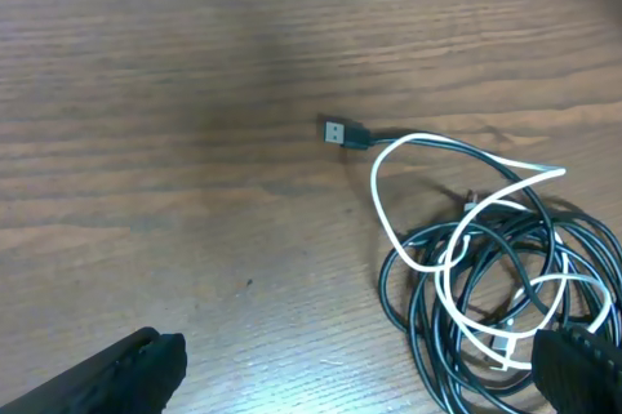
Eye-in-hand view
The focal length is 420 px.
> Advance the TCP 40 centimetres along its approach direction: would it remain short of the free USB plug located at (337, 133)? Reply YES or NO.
NO.
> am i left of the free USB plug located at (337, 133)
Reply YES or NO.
NO.
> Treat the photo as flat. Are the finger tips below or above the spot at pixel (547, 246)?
Below.
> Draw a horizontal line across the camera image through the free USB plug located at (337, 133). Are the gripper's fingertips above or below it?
Below.
